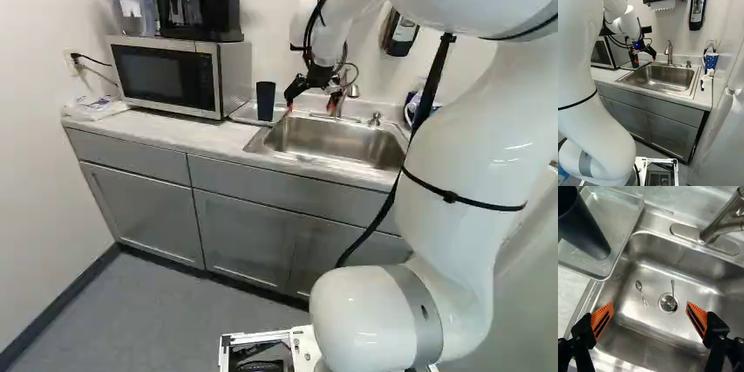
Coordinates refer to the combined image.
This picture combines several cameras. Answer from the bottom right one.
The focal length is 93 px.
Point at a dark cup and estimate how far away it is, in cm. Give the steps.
Location: (585, 232)
Edge pixels: (562, 238), (585, 203)
Span in pixels = sqrt((585 - 562)**2 + (238 - 203)**2) = 42 px
Actual span ~ 8.0 cm
Distance from the camera = focal length * actual span / span in pixels = 93 * 8.0 / 42 = 17.7 cm
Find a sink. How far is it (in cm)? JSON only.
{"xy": [682, 250], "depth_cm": 35.9}
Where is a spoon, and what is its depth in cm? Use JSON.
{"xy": [638, 285], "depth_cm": 50.1}
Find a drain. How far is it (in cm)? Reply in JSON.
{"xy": [667, 303], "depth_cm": 50.1}
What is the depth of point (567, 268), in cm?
28.4
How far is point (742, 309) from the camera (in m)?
0.37
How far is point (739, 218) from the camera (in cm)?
18.7
